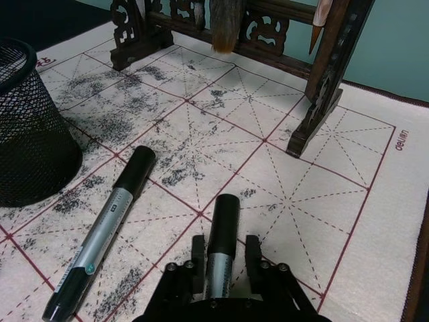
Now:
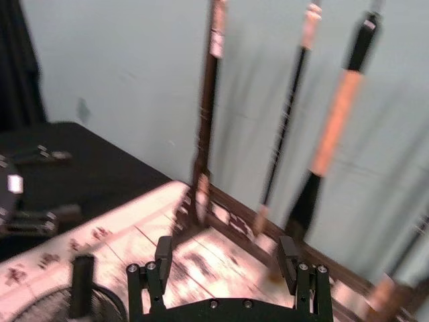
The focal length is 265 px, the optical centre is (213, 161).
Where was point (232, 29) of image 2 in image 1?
out of view
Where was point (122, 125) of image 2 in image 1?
out of view
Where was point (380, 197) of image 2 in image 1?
out of view
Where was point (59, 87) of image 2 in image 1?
out of view
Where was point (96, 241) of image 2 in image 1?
[40, 68]
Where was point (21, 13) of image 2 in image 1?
out of view
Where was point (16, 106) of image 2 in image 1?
out of view
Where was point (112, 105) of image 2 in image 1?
out of view
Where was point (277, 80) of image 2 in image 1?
out of view
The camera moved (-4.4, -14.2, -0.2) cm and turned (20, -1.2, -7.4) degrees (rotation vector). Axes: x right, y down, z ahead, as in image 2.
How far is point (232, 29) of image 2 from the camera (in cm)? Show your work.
Same point in image 1: out of view, so can't triangulate
Estimated depth ≈ 37.2 cm
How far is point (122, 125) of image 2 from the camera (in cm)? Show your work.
Same point in image 1: out of view, so can't triangulate
Estimated depth ≈ 63.3 cm
